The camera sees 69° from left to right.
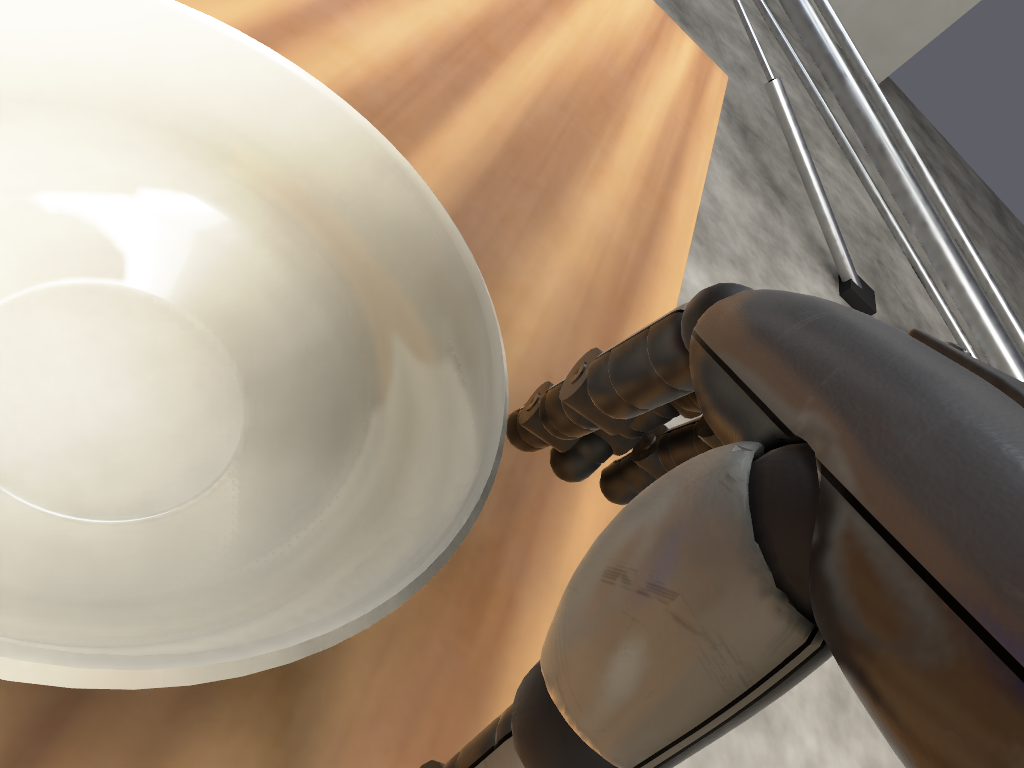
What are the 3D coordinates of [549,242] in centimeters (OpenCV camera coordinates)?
(1.5, -5.7, 30.0)

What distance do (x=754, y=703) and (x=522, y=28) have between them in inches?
14.68

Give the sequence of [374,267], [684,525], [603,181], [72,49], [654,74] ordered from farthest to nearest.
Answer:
[654,74] → [603,181] → [374,267] → [72,49] → [684,525]

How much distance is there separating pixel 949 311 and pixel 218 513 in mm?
2934

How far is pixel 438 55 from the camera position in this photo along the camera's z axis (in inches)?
12.56

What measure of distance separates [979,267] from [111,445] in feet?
9.388

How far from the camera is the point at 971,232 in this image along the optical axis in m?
4.602

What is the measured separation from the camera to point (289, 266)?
0.187 metres

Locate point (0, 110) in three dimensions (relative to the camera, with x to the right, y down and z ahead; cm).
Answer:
(-10.2, -5.5, 15.0)

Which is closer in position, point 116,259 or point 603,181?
point 116,259

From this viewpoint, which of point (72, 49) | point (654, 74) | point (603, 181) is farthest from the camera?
point (654, 74)

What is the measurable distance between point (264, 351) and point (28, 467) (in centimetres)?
5.6

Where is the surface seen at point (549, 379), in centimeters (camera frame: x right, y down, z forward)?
(1.3, -0.2, 25.7)

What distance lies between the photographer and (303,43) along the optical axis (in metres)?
0.267

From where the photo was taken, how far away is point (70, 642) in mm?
115

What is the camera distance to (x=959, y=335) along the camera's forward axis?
2.596 m

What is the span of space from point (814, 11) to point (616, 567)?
316.5 centimetres

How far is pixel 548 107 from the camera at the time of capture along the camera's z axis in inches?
14.04

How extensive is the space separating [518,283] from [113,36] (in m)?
0.151

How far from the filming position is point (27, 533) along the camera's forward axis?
13.3 centimetres

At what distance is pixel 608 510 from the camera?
0.243m

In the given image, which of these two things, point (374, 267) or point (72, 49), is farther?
point (374, 267)

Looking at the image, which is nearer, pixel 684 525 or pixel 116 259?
pixel 684 525
